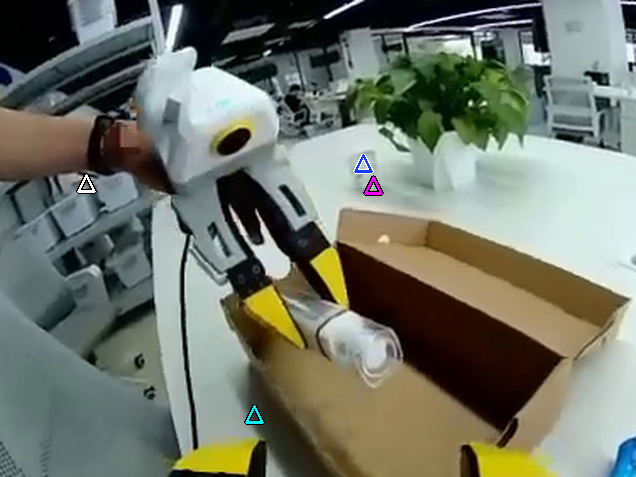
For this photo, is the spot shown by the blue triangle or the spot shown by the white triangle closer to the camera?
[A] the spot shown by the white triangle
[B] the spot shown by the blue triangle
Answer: [B] the spot shown by the blue triangle
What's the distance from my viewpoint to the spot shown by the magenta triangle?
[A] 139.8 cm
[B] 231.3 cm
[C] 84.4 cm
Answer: [C] 84.4 cm
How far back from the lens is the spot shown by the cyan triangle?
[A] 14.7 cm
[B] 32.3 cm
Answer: [B] 32.3 cm
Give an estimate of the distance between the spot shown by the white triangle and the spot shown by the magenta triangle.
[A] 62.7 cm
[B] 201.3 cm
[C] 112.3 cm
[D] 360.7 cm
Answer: [B] 201.3 cm
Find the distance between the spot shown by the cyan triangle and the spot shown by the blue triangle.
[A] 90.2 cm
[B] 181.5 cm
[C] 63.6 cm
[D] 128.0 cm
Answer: [C] 63.6 cm
